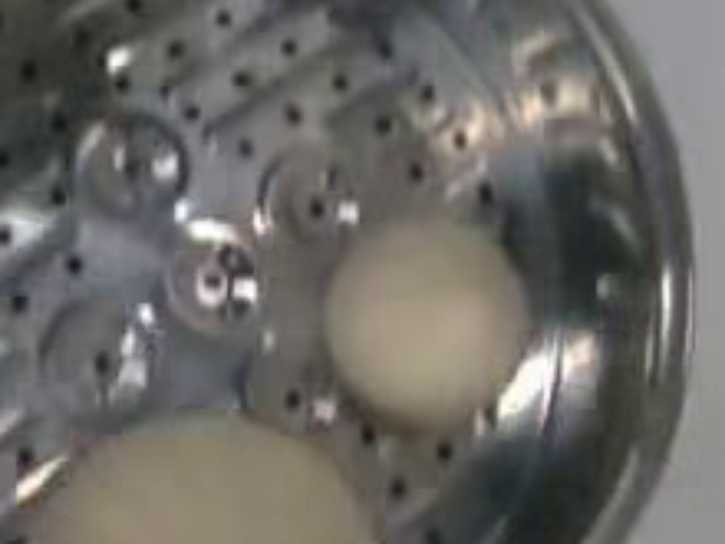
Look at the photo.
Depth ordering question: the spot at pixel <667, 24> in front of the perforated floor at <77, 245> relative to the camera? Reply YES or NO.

NO

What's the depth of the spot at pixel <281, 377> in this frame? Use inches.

About 15.8 in

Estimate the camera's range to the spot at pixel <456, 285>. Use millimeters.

About 388 mm

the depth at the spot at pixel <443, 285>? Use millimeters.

About 388 mm

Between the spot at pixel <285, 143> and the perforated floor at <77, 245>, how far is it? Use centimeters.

About 9.1 cm

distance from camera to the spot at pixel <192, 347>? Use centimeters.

About 39.2 cm

